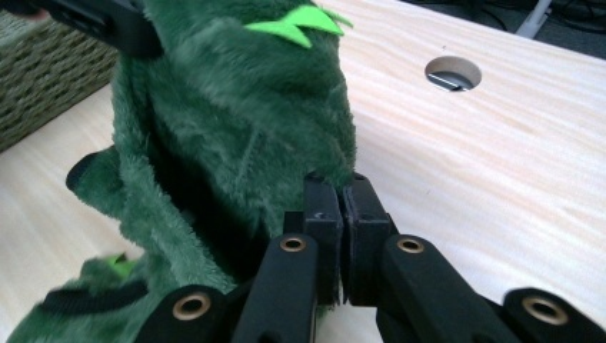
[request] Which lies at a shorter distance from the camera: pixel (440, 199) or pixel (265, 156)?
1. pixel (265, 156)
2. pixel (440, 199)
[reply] 1
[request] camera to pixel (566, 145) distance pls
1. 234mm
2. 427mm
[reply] 1
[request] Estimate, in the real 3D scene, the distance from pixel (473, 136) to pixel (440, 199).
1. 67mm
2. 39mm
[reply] 1
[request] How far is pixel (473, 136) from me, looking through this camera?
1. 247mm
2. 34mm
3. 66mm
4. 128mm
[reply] 1
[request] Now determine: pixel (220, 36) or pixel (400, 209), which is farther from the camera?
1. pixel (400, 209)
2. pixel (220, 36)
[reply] 1
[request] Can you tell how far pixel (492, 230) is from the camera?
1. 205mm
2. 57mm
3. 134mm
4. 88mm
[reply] 1
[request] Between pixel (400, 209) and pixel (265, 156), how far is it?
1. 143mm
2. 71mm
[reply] 1
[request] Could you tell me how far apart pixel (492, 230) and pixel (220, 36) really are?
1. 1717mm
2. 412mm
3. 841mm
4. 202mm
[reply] 4
